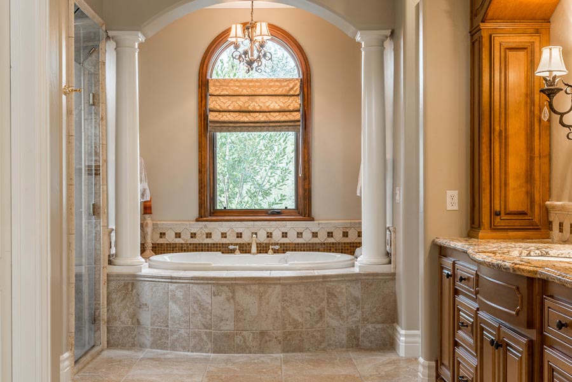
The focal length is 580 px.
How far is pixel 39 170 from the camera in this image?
1.74 m

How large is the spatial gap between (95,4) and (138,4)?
364mm

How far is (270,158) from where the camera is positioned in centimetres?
596

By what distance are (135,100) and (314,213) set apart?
2.11 meters

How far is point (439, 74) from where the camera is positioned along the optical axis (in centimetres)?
334

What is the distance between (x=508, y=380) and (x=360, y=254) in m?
2.66

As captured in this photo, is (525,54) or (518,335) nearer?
(518,335)

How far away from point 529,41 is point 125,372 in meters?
3.22

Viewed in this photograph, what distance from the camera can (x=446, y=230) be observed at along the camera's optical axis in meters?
3.34

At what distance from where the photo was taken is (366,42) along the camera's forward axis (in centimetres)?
458

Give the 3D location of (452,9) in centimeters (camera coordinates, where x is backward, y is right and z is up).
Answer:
(-335, 96, 104)

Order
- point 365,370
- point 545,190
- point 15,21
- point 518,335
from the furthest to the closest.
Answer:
1. point 365,370
2. point 545,190
3. point 518,335
4. point 15,21

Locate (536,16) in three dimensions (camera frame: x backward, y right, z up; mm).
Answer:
(-3131, 1350, 940)

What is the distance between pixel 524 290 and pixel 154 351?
302cm

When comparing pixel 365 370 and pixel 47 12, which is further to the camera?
pixel 365 370

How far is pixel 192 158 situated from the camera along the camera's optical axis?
5.79 meters

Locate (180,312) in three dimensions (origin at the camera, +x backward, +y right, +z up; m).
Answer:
(-4.34, -0.79, -0.91)

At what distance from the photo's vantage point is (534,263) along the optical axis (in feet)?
7.11

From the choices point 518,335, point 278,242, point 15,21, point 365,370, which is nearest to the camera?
point 15,21

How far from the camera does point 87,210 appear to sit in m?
4.21

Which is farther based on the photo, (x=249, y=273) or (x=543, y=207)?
(x=249, y=273)

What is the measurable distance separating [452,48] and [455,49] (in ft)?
0.05

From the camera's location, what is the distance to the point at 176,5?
4.47 m
